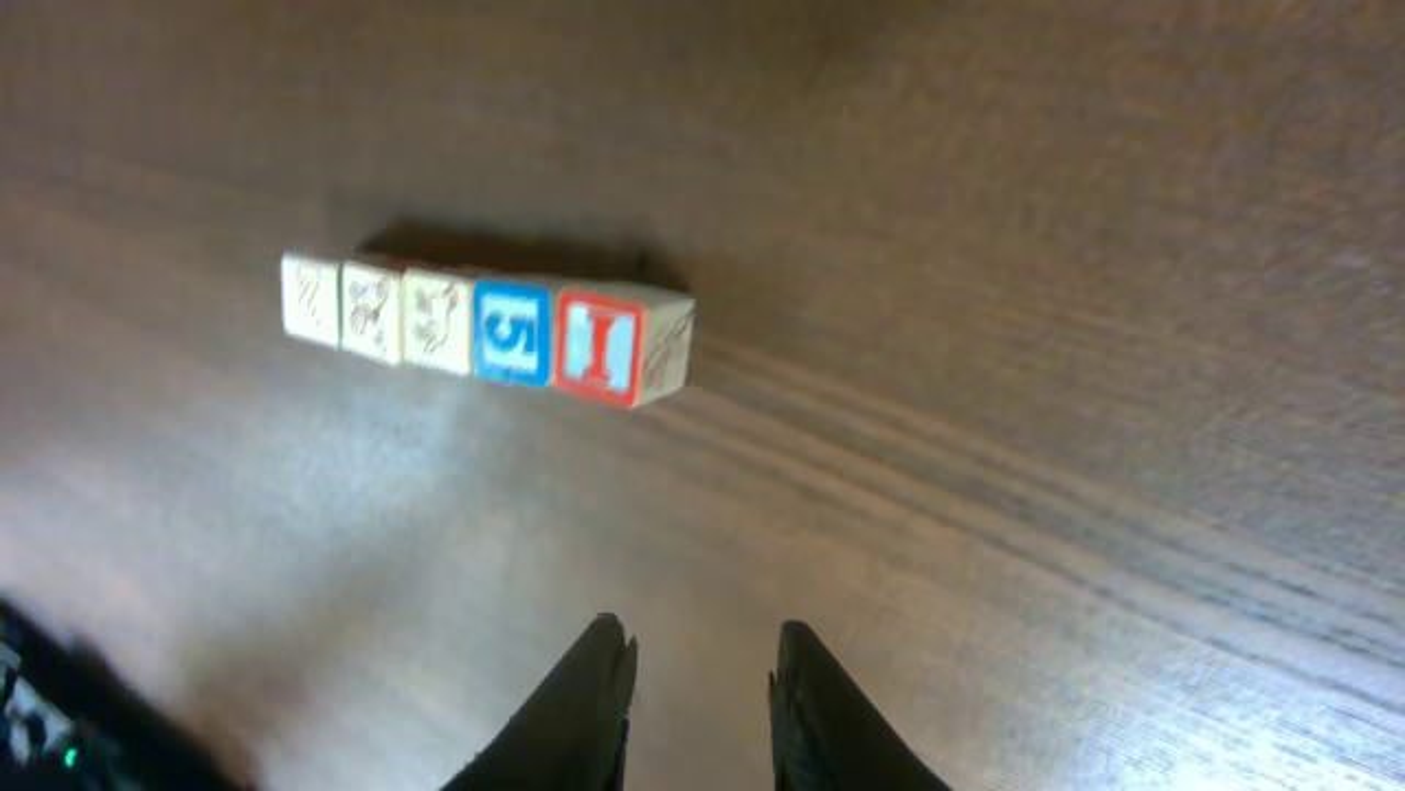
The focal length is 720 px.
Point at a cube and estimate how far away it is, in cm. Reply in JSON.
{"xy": [622, 321], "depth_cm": 19.7}
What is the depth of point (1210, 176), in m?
0.157
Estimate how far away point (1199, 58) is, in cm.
15.4
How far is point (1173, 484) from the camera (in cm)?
17.2
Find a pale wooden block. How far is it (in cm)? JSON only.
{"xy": [310, 273], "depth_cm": 25.3}
